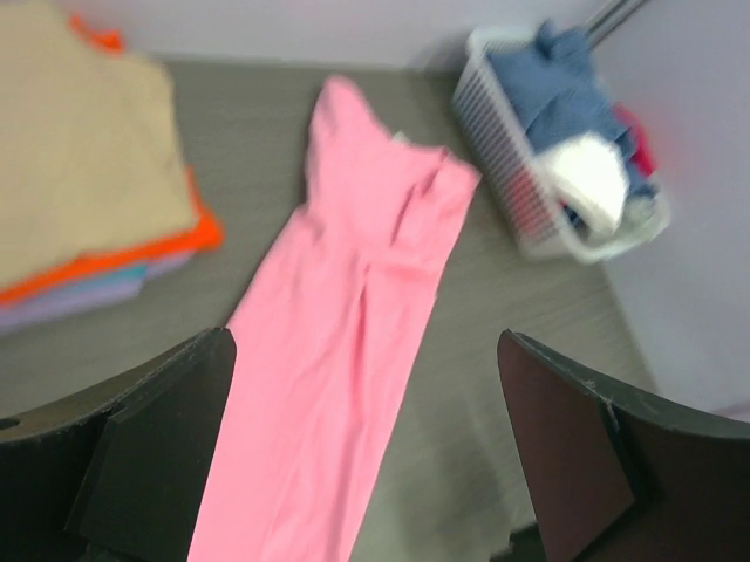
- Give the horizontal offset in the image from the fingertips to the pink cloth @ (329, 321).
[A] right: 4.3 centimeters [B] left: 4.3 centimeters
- B
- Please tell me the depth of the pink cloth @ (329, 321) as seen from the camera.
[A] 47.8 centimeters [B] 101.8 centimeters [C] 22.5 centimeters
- A
